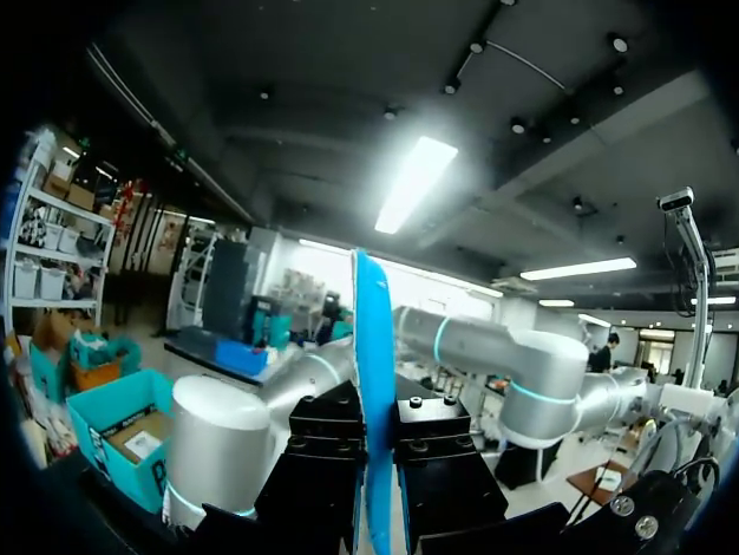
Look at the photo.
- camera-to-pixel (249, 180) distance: 3.66 m
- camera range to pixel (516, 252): 3.74 m
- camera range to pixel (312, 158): 2.98 m
